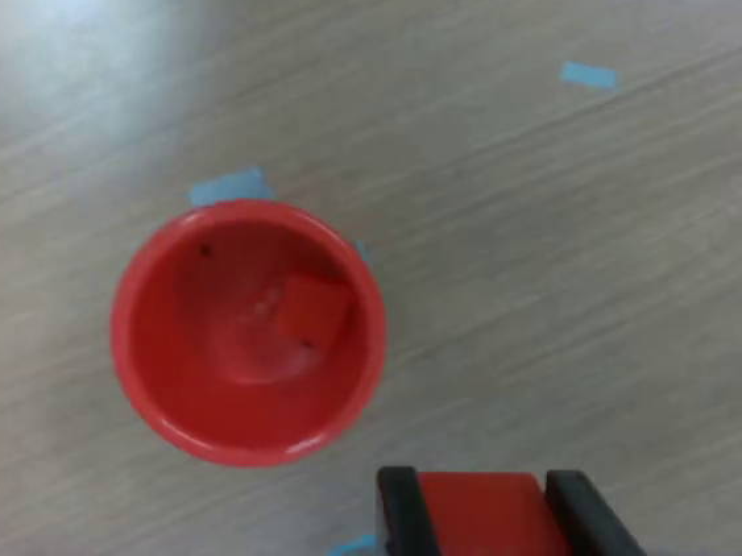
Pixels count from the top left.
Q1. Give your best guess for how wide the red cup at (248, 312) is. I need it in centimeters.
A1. Around 9.4 cm.

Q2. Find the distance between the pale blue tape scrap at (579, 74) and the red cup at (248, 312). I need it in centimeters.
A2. Around 17.3 cm.

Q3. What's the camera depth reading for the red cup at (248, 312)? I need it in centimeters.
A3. Around 34.7 cm.

